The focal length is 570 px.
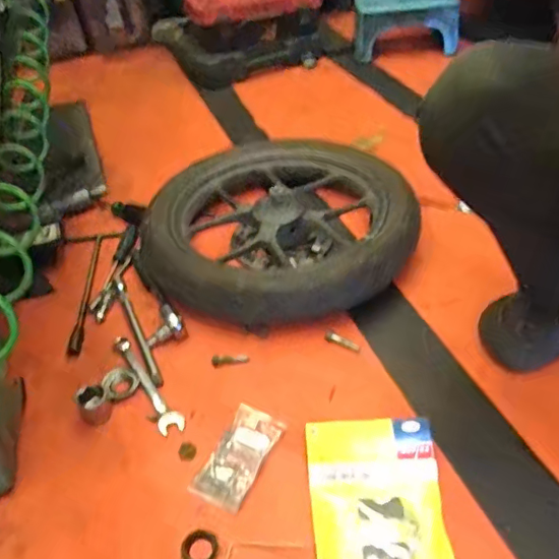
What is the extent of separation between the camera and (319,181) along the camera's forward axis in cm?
113.3

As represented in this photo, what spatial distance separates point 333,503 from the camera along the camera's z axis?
2.144ft

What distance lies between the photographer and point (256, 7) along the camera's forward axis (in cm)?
166.9

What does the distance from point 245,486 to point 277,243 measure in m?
0.435

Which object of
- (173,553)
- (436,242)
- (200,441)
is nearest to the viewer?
(173,553)

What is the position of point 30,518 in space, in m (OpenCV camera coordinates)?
(-0.302, 0.291, 0.690)

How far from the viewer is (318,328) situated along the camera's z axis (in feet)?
2.874

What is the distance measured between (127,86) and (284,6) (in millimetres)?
531

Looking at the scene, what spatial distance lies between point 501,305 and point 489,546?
34.4cm

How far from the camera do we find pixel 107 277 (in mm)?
1018

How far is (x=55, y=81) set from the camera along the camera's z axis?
1.680 m

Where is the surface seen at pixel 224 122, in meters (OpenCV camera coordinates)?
(-0.167, -0.474, 1.712)

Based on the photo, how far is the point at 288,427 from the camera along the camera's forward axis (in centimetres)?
73.9

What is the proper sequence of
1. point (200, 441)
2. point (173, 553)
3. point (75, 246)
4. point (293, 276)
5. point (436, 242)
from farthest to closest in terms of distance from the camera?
point (75, 246)
point (436, 242)
point (293, 276)
point (200, 441)
point (173, 553)

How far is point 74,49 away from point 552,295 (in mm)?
1790

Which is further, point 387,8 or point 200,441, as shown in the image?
point 387,8

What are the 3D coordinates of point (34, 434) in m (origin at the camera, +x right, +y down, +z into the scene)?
(-0.333, 0.210, 0.769)

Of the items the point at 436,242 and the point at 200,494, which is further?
the point at 436,242

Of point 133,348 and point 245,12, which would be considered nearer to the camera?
point 133,348

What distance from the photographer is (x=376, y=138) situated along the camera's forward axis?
144.6cm

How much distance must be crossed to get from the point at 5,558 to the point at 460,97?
72.4 cm

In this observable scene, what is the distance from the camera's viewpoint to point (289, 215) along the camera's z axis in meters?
0.997

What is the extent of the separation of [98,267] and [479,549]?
0.764m
